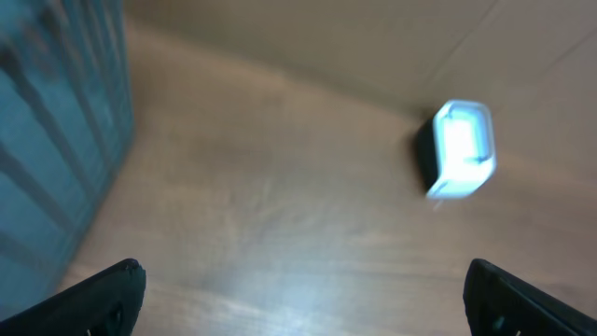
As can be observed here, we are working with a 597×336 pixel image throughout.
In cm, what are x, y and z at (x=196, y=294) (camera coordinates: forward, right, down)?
(33.4, -11.5, 13.9)

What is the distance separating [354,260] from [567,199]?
465 mm

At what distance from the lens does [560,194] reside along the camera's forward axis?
56.5cm

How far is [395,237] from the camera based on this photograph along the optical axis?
43.2 cm

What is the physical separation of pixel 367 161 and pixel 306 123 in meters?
0.116

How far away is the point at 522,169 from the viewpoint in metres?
0.574

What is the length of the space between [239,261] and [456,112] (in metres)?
0.384

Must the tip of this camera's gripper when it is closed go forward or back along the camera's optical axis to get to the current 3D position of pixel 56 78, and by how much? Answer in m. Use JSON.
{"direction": "forward", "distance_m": 0.097}

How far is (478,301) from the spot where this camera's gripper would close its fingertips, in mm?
51

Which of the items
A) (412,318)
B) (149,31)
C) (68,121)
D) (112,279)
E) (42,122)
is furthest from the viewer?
(149,31)

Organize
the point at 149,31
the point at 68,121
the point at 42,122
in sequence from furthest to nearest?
the point at 149,31, the point at 68,121, the point at 42,122

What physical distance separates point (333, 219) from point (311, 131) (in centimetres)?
15.2

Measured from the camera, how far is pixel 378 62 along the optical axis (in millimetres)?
504

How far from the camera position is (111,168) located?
0.337m

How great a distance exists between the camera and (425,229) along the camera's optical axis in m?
0.452

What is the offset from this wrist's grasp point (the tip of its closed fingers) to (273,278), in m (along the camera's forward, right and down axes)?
(0.268, -0.030, 0.097)

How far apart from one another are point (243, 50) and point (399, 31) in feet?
0.874

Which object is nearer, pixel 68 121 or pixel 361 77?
pixel 68 121

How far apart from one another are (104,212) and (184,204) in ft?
0.292

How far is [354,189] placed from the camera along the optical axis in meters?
0.455

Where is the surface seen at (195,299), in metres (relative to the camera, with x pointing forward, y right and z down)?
(0.332, -0.115, 0.143)

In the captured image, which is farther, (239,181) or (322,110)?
(322,110)

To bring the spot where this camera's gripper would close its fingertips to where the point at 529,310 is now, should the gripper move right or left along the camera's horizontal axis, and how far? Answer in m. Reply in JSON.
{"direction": "right", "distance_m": 0.051}

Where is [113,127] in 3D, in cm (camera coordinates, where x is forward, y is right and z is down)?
(30.7, -19.1, -4.3)

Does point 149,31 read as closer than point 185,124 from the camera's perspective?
No

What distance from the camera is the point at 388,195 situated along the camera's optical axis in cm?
46.6

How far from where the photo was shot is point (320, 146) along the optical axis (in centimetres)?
48.2
